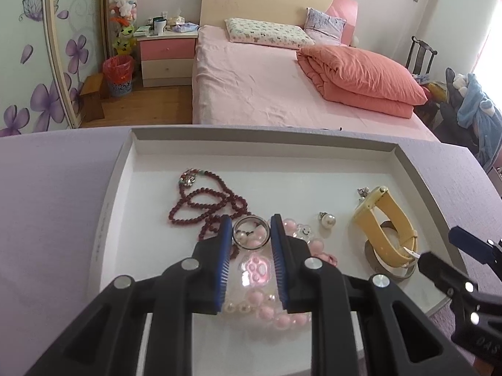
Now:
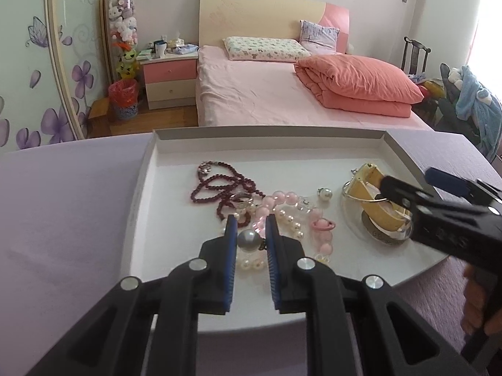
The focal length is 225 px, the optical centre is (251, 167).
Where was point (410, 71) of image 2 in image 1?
[414, 71]
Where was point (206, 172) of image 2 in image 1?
[189, 184]
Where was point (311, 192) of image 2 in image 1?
[311, 217]
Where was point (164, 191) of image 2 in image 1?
[139, 204]
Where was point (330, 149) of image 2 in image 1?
[335, 161]
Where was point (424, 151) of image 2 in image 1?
[432, 168]
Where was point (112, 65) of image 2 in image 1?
[109, 40]
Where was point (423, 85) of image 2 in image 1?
[426, 87]
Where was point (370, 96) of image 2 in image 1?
[373, 92]
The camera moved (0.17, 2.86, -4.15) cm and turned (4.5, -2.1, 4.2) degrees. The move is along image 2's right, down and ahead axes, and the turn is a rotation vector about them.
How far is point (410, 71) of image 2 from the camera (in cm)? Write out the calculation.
In image 1: (414, 71)
Lens distortion: too large to triangulate
Estimated depth ≈ 190.7 cm
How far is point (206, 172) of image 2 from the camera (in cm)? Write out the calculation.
In image 1: (189, 184)
Lens distortion: small
Without the rotation = (189, 184) rotated by (-4.5, 2.1, -4.2) degrees = (199, 206)
Parallax in y = 206 - 172 = 34 px
Pixels from centre = 206 - 167 = 39 px
Depth = (focal length · move down - pixels from centre · move ahead) / parallax = (225 · 2.86 - 39 · (-4.15)) / 34 = (643.5 - (-161.85)) / 34 = 805.35 / 34 = 23.7 cm
